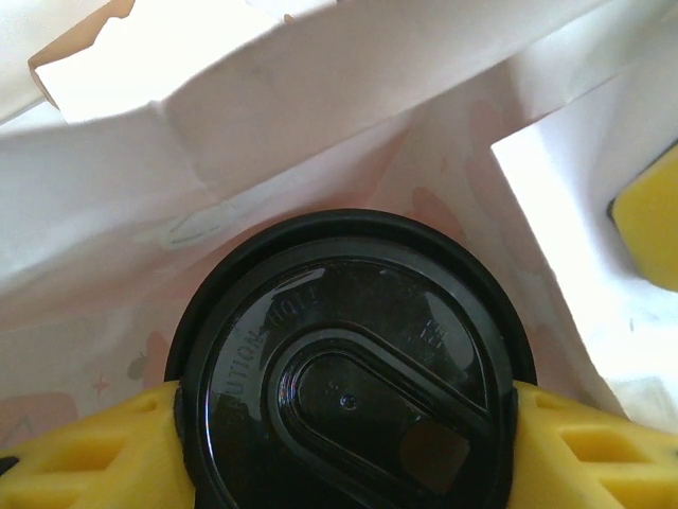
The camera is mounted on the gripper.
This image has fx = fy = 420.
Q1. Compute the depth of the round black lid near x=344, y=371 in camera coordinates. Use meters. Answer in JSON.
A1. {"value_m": 0.091}

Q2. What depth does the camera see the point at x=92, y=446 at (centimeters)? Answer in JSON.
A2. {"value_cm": 7.2}

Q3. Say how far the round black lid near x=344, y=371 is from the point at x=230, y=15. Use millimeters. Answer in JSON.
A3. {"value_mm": 418}

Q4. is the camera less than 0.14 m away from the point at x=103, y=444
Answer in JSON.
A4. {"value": true}

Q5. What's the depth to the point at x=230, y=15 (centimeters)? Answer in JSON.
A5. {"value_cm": 40.2}

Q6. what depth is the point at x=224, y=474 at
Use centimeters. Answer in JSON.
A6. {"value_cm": 8.6}

